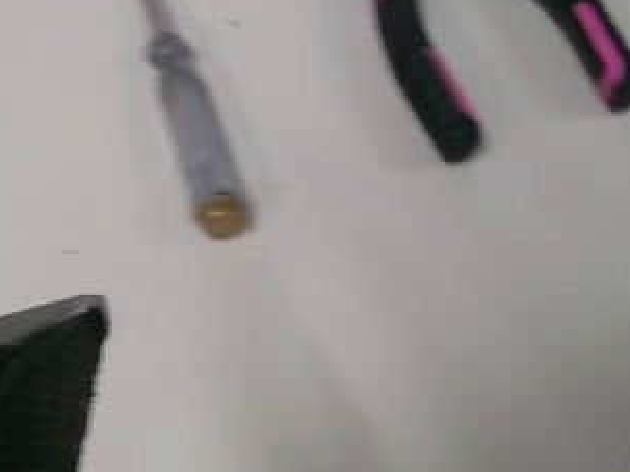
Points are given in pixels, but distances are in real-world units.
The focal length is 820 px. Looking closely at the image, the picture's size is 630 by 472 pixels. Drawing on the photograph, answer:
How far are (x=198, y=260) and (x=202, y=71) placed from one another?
0.210ft

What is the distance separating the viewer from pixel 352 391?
0.639 feet

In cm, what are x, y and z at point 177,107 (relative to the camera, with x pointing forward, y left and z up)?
(23.2, 3.9, 3.6)

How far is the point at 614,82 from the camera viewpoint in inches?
8.77

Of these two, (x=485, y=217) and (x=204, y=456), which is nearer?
(x=204, y=456)

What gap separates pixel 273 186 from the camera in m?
0.225

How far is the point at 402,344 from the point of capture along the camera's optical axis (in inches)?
7.89

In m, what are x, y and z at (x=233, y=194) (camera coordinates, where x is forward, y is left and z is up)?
(0.218, 0.022, 0.011)

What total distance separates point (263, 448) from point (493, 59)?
132 mm

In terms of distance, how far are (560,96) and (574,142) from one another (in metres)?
0.016

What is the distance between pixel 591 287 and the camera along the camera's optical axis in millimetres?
205

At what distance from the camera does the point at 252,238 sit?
0.713 ft

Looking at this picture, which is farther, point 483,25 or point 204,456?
point 483,25

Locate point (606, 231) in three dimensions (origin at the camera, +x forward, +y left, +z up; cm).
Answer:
(21.3, -7.6, 0.1)

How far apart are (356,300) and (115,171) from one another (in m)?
0.078

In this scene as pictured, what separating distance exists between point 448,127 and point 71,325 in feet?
0.480

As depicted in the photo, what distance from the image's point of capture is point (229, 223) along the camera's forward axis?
8.45 inches

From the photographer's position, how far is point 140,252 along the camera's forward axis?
0.710 feet

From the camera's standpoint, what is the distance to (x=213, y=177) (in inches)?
8.61

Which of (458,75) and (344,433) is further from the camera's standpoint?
(458,75)
